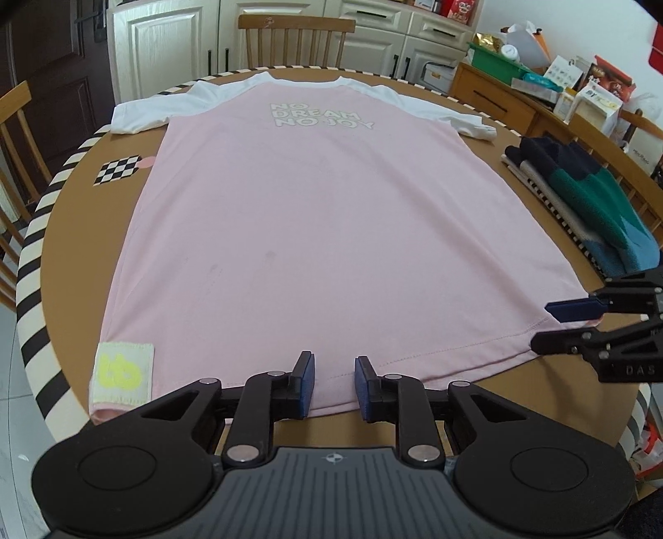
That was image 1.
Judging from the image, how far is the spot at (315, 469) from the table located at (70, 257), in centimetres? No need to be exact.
26 cm
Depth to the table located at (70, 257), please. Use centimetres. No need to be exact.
19 cm
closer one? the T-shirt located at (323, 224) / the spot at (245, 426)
the spot at (245, 426)
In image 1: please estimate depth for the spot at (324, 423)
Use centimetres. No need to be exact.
15 cm
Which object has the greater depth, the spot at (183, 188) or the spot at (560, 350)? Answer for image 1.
the spot at (183, 188)
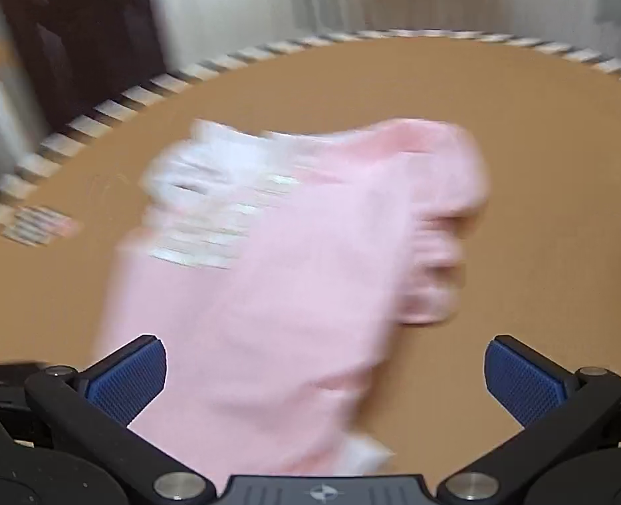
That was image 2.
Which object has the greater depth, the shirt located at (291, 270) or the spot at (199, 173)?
the spot at (199, 173)
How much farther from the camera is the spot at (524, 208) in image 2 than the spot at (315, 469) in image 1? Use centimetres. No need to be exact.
34 cm
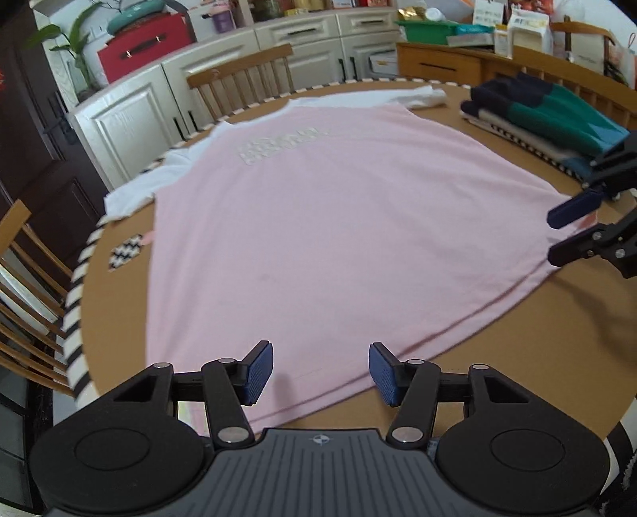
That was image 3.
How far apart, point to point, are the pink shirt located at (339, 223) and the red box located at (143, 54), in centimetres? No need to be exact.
133 cm
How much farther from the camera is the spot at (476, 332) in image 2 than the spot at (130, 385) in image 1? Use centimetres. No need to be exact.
18 cm
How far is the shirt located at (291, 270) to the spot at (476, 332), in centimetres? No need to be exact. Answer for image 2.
14 cm
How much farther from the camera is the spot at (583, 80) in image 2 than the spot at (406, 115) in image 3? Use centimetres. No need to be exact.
14 cm
